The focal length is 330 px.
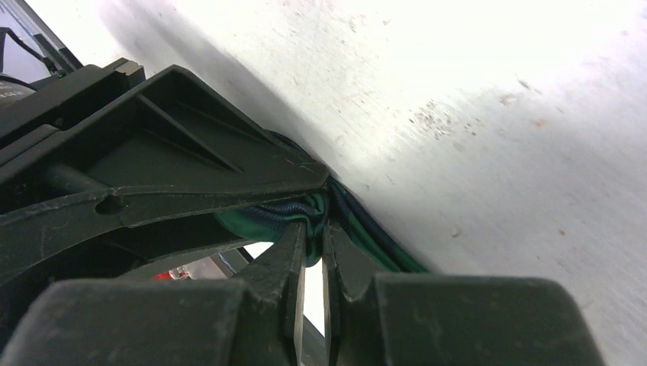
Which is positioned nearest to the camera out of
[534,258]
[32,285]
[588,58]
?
[588,58]

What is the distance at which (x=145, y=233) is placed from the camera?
0.146m

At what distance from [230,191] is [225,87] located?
0.073 meters

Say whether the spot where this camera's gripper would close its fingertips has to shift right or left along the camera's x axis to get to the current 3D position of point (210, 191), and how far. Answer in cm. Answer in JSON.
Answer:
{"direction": "left", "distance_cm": 3.6}

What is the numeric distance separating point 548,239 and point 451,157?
0.034 metres

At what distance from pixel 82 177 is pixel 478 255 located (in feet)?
0.425

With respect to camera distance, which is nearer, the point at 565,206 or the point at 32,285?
the point at 565,206

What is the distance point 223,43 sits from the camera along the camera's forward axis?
15.0 centimetres

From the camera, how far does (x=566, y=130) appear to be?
72mm

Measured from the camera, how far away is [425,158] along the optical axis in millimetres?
105

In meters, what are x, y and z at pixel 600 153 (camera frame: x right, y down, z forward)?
(0.060, -0.006, 0.070)

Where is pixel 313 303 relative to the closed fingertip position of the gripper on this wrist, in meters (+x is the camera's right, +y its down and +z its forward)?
(-0.003, 0.078, 0.114)

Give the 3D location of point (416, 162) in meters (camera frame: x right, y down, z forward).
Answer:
(0.031, -0.006, 0.108)

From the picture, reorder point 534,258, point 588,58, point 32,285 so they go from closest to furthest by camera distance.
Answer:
1. point 588,58
2. point 534,258
3. point 32,285

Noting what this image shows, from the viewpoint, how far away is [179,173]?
0.122 meters

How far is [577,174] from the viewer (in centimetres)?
7.6

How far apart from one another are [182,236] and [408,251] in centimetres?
10.0

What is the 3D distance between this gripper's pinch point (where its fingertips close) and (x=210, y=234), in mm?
49

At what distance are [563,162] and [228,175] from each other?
4.14 inches

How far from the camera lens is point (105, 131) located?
0.114 metres

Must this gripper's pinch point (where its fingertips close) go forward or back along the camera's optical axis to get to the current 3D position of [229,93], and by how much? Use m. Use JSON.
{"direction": "forward", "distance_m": 0.022}

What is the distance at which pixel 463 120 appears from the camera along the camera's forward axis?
0.088 meters

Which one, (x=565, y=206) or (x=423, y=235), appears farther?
(x=423, y=235)

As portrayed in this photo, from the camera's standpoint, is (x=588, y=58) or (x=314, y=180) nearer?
(x=588, y=58)

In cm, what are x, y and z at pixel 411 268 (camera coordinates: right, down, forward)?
(3.7, 3.5, 13.6)

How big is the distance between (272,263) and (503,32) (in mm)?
77

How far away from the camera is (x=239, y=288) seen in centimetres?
3.8
